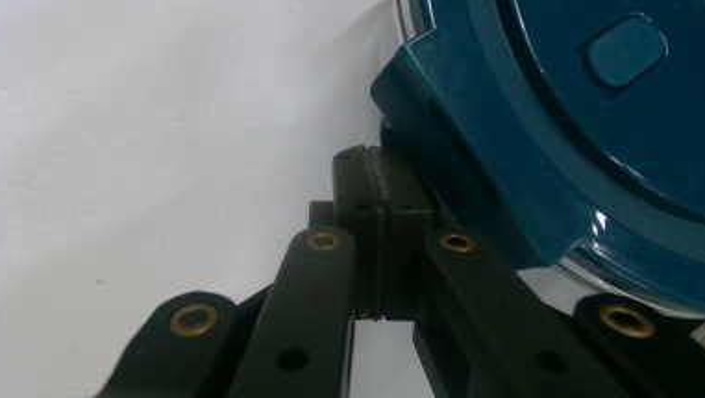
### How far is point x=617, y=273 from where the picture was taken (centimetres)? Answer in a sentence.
Point x=617, y=273 has a depth from the camera of 7.9 centimeters.

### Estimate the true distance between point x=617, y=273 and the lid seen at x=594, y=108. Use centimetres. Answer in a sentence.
A straight line from point x=617, y=273 to the lid seen at x=594, y=108 would be 3.4 centimeters long.

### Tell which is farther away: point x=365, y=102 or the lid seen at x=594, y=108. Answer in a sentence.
From the camera's viewpoint, the farther of point x=365, y=102 and the lid seen at x=594, y=108 is point x=365, y=102.

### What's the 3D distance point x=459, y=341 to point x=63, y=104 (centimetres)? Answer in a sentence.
Measured point to point, point x=459, y=341 and point x=63, y=104 are 12.9 centimeters apart.

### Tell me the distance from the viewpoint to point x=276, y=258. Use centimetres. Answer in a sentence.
The picture puts point x=276, y=258 at a depth of 12.8 centimeters.

